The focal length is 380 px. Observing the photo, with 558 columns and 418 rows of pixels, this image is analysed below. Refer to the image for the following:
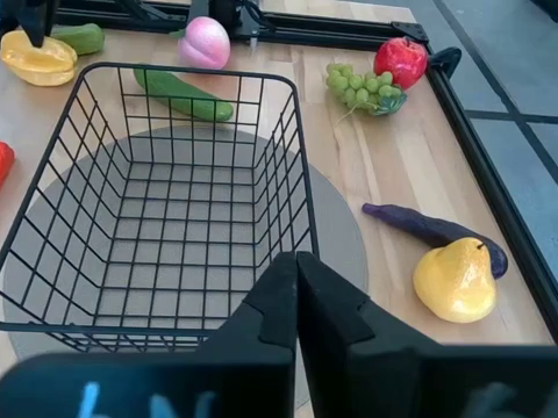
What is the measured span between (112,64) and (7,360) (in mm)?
308

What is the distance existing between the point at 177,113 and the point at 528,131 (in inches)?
86.01

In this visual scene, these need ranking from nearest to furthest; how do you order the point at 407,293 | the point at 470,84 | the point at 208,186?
the point at 407,293 → the point at 208,186 → the point at 470,84

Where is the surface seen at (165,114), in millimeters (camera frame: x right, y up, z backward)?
(-164, 136, -527)

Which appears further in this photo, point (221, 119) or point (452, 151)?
point (452, 151)

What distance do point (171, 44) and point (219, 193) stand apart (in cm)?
33.8

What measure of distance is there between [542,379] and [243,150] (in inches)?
19.20

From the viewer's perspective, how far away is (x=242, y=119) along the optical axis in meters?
0.545

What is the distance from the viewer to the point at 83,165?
0.450 metres

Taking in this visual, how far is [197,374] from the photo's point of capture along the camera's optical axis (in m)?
0.033

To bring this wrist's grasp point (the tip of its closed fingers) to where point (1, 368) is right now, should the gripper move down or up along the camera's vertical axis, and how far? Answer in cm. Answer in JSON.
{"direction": "down", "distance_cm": 12.2}

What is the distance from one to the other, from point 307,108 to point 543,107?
231.1cm

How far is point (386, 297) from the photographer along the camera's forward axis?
406 mm

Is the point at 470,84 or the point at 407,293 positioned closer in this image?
the point at 407,293

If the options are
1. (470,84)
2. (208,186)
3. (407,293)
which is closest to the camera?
(407,293)

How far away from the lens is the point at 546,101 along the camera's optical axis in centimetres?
231.3

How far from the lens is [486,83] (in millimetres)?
2346

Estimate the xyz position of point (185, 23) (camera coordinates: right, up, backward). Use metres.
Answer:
(-0.167, 0.328, -0.647)

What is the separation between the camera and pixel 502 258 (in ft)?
1.378

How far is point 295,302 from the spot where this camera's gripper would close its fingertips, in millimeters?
34

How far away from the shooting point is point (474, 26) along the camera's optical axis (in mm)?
2844

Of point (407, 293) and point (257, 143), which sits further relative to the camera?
point (257, 143)

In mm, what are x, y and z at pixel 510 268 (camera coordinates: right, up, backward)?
(272, -70, -453)

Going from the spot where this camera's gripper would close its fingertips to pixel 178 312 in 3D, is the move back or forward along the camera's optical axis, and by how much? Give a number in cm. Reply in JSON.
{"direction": "forward", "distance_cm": 25.3}

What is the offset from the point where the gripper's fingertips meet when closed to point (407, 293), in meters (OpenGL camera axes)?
(0.134, -0.074, -0.304)

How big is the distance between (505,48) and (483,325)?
2938 millimetres

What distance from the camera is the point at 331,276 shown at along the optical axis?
0.089m
